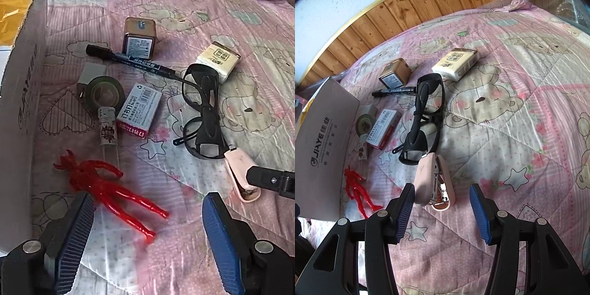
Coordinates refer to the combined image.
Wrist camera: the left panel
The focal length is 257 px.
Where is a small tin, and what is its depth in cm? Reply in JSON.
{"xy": [140, 38], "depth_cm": 34.4}
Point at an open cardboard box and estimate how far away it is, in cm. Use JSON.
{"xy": [10, 115], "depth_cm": 15.6}
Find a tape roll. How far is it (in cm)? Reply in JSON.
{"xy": [104, 94], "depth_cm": 30.4}
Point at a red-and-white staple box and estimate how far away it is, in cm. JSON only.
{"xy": [139, 111], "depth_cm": 29.4}
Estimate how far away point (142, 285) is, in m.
0.193
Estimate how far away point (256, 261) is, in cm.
7.2
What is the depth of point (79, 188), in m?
0.237
